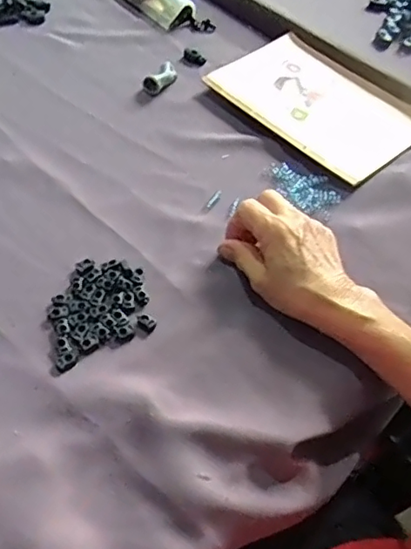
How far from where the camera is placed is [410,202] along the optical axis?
1.707 feet

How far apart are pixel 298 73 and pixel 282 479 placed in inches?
16.87

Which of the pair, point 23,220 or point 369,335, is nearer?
point 369,335

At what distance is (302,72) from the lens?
2.036 feet

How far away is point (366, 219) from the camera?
0.503m

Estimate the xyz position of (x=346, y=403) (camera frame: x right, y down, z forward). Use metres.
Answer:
(0.103, 0.094, 0.421)

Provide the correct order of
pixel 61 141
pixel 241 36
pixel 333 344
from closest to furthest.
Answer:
pixel 333 344
pixel 61 141
pixel 241 36

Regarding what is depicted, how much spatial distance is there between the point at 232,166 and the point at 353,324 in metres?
0.218

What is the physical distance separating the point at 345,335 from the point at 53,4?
0.573m

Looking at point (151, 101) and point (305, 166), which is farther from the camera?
point (151, 101)

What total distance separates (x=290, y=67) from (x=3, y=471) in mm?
494

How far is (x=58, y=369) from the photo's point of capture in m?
0.412

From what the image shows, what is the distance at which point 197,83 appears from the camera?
2.025 ft

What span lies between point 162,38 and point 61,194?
275mm

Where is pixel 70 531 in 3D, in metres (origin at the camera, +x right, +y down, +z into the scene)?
(-0.080, 0.153, 0.349)

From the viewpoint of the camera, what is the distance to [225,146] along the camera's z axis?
569mm

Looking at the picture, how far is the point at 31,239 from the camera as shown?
48.4cm

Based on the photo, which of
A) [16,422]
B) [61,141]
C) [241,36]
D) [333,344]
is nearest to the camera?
[16,422]

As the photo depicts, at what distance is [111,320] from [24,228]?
12.4 centimetres

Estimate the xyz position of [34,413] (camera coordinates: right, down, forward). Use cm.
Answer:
(-11.6, 9.4, 39.3)

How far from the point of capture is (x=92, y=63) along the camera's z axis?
0.640 meters

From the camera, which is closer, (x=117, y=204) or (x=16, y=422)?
(x=16, y=422)

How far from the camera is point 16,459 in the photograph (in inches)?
14.65
